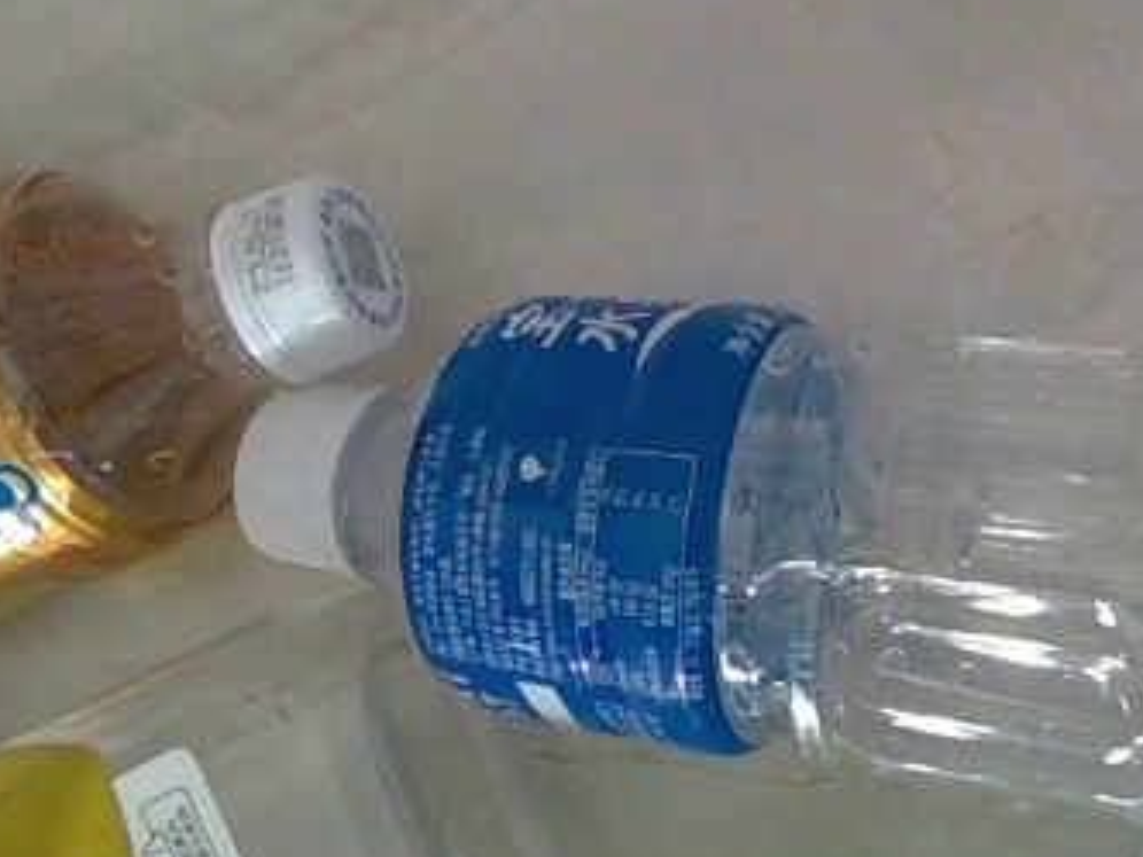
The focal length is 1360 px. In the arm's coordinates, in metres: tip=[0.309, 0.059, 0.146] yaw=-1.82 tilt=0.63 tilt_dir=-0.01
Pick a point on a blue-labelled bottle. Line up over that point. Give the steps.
Blue-labelled bottle: at (724, 573)
Spot straight below the gripper: (895, 674)
Error right in the picture ≈ -0.021 m
Error up in the picture ≈ 0.012 m
Picture right, in the arm's axes = (cos(yaw), sin(yaw)) = (cos(-1.82), sin(-1.82)) = (-0.247, -0.969)
Picture up, in the arm's axes = (-sin(yaw), cos(yaw)) = (0.969, -0.247)
Move = error right × picture right + error up × picture up = -0.021 × (-0.247, -0.969) + 0.012 × (0.969, -0.247) = (0.017, 0.017) m
Target = tip + move = (0.309, 0.059) + (0.017, 0.017) = (0.326, 0.076) m
Length of the move = √(0.017² + 0.017²) = 0.024 m
Lined up already (within 0.02 m)? 0.024 ≥ 0.02, so no
